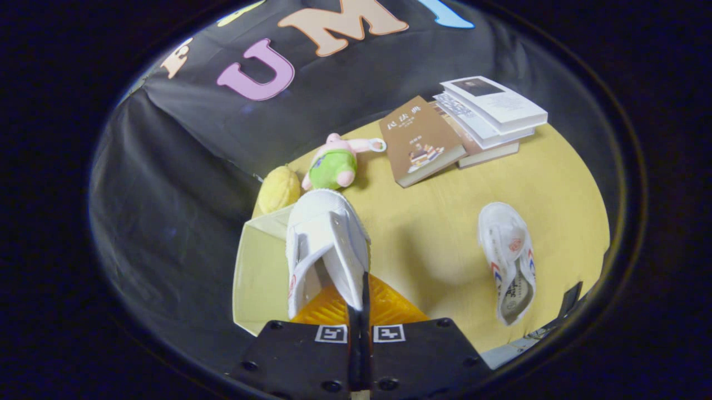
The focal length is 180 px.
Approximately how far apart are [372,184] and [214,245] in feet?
2.522

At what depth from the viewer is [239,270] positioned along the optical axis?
30.8 centimetres

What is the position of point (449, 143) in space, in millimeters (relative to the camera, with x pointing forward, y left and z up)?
(314, -177, 147)

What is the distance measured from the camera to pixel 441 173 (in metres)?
0.377

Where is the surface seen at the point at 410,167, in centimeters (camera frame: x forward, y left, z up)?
(36.6, -10.5, 9.6)

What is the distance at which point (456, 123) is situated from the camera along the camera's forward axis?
37.8 centimetres

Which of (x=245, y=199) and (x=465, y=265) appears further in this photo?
(x=245, y=199)

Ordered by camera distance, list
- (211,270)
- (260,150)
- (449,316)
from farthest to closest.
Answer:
(260,150)
(211,270)
(449,316)

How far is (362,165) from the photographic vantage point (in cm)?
51.0

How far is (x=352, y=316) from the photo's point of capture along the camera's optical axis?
0.087m

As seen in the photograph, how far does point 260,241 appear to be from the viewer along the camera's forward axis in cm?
38.2

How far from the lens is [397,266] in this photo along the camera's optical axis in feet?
1.105

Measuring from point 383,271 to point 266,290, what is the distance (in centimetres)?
27.6

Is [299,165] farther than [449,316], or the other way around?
[299,165]

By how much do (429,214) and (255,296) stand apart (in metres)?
0.432

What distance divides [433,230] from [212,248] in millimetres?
875

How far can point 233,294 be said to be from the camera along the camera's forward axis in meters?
0.270
